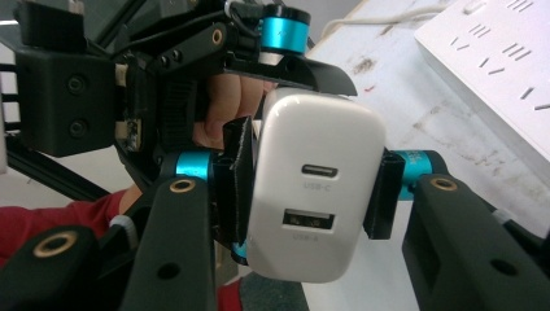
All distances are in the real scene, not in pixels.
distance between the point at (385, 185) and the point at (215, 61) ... 76 millimeters
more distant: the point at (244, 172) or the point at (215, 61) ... The point at (215, 61)
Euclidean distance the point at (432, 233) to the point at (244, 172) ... 52 millimeters
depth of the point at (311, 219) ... 84 millimeters
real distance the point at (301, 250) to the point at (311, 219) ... 10 millimeters
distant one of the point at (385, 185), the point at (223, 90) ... The point at (223, 90)
